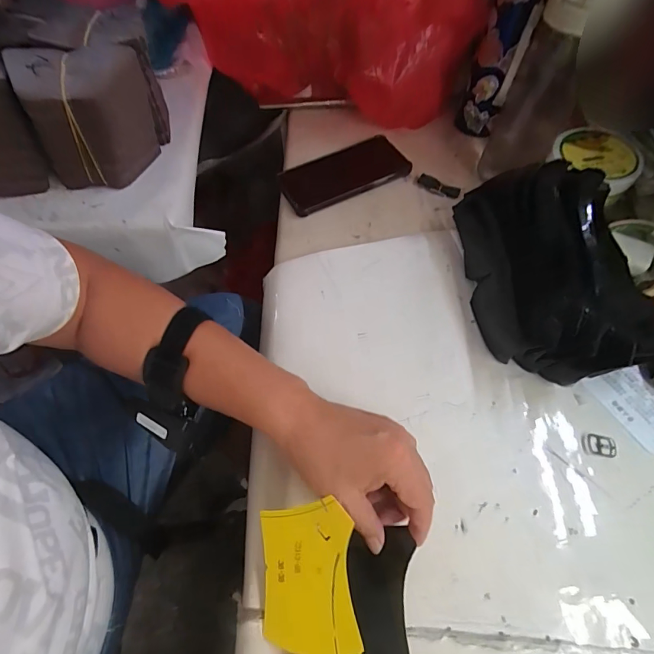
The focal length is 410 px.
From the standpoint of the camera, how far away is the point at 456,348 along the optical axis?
45.0 centimetres

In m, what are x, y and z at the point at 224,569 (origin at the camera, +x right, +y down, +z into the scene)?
(-0.261, 0.614, 0.939)

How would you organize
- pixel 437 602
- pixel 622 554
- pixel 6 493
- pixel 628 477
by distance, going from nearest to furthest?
pixel 6 493
pixel 437 602
pixel 622 554
pixel 628 477

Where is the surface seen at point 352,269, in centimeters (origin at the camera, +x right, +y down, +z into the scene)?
(2.5, -6.2, 50.0)

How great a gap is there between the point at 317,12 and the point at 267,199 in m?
0.465

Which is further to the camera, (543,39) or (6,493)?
(543,39)

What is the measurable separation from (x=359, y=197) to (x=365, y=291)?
17.4 cm

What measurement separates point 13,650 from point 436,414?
372mm

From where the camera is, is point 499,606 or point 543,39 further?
point 543,39

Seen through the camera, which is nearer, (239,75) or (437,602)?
(437,602)

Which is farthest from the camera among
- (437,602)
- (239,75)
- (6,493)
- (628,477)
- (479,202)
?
(239,75)

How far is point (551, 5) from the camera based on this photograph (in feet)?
1.511

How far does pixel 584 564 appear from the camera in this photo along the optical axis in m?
0.336

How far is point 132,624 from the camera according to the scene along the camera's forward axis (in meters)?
0.808

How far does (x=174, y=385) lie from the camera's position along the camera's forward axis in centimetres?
32.5

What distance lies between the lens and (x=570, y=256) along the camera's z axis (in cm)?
47.2

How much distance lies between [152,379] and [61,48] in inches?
16.83

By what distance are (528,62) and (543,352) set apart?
347mm

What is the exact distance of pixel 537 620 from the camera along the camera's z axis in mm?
308

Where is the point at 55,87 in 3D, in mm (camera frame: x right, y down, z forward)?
(-273, -234, 413)

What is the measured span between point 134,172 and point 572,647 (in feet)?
2.370

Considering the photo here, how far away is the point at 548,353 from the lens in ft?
1.304

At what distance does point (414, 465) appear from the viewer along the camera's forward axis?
0.290m
